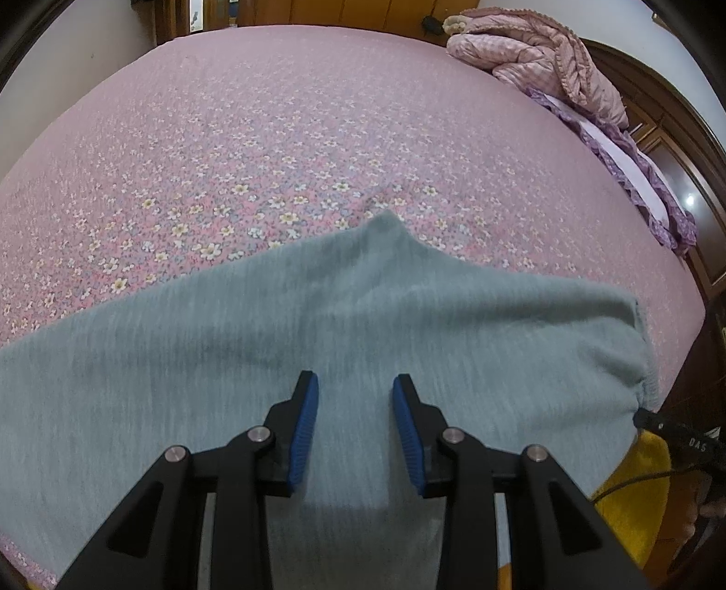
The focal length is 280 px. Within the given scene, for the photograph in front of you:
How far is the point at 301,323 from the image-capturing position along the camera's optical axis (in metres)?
0.131

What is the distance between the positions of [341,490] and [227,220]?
162 mm

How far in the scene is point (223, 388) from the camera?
11.1cm

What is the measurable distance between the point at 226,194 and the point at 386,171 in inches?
4.80

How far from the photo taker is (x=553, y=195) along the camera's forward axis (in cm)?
27.7

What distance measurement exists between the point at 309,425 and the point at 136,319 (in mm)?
107

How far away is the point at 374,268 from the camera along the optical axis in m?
0.151

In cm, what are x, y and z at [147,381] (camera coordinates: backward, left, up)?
(-10.3, 10.4, -4.0)

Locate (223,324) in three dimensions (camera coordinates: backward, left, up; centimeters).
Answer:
(-12.1, 6.5, -1.3)

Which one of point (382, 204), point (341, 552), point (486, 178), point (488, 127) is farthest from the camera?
point (488, 127)

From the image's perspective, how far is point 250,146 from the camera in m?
0.203

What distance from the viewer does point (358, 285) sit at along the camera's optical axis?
145 millimetres

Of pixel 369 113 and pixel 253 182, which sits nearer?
pixel 253 182

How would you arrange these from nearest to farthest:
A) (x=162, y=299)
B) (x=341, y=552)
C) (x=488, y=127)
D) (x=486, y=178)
(x=341, y=552)
(x=162, y=299)
(x=486, y=178)
(x=488, y=127)

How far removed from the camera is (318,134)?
0.228 m

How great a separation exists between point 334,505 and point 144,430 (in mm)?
94

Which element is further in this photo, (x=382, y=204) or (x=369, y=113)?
(x=369, y=113)

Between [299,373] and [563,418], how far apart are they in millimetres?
158

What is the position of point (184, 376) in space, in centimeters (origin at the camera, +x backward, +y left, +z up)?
(-10.9, 8.3, -3.7)

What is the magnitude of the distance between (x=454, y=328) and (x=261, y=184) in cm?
15.7

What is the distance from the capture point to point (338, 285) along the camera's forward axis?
0.144 metres

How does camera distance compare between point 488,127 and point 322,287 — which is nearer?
point 322,287

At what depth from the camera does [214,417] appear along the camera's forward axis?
10.4 centimetres
